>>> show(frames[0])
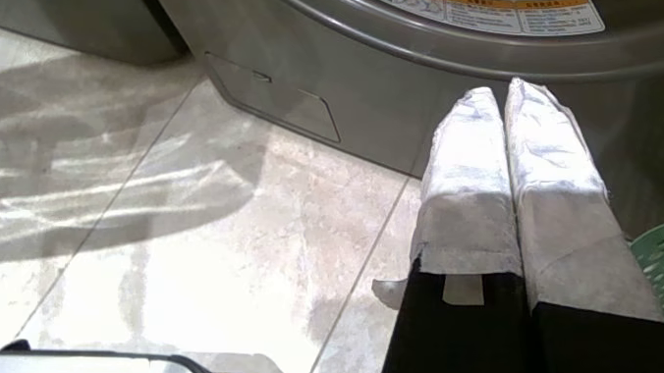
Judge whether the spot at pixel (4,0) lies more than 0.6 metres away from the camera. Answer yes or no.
Yes

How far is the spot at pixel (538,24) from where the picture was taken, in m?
0.477 metres

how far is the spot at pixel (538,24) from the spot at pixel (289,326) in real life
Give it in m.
0.459 metres

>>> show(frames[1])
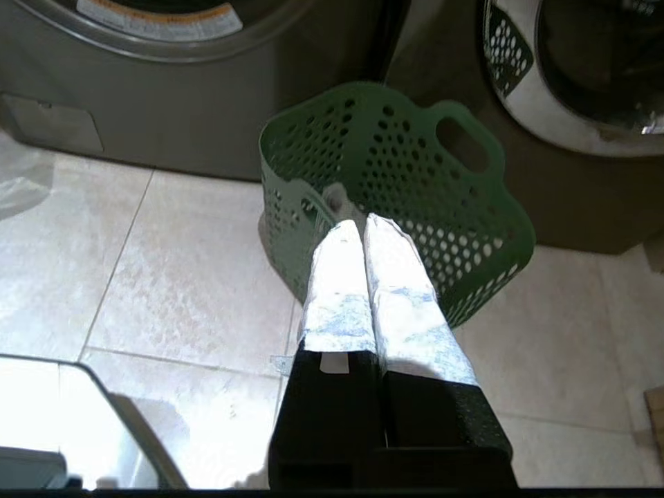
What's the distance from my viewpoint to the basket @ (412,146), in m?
0.740 metres

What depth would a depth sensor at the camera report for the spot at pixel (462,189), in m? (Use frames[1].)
0.700 metres

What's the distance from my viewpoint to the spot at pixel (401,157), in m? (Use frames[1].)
0.770 metres

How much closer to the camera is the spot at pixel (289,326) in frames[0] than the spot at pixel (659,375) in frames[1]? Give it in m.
0.131 metres

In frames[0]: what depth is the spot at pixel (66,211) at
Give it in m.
0.891 metres

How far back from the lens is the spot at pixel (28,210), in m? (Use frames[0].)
0.902 metres

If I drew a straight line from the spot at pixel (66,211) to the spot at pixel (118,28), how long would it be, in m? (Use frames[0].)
0.247 metres

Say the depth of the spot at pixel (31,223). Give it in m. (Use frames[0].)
0.892 metres

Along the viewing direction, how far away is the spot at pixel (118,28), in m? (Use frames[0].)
0.892 metres

